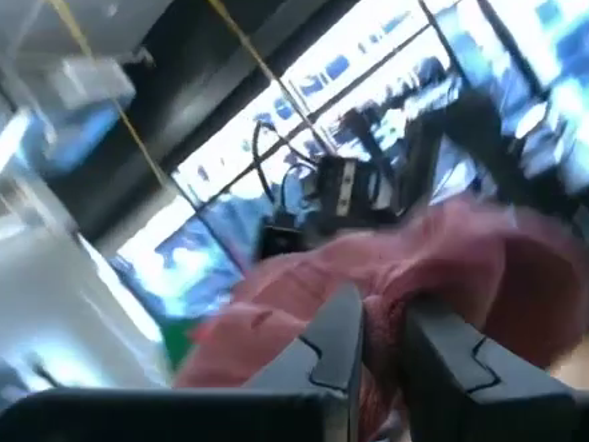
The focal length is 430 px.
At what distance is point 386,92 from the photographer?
3179 millimetres

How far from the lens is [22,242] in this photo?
4.199 metres

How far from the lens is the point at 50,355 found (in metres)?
3.945

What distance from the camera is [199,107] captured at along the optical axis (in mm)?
3679

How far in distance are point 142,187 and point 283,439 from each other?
439.1cm

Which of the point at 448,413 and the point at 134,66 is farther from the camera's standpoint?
the point at 134,66

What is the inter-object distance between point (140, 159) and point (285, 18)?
1825mm

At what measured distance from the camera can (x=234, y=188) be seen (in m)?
3.920

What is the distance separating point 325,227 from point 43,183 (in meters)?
4.629

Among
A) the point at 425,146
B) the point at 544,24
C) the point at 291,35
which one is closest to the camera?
the point at 425,146

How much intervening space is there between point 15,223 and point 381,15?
3.712 m

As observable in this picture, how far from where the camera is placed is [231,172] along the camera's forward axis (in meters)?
3.898

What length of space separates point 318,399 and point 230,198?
3.973 metres

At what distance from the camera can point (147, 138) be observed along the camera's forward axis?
12.849 feet

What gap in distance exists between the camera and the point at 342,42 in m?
3.226

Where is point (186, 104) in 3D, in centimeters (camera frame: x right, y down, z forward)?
(-88.4, -96.3, 370.7)

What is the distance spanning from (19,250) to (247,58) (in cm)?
271.5

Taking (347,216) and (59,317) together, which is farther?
(59,317)

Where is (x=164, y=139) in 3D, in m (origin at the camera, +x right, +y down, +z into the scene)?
(-1.101, -0.701, 3.865)

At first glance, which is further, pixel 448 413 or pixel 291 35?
pixel 291 35

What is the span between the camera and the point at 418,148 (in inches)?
21.27

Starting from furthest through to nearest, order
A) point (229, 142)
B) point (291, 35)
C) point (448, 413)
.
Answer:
1. point (229, 142)
2. point (291, 35)
3. point (448, 413)

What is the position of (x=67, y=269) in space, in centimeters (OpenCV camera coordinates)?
(-215.2, 46.1, 435.9)
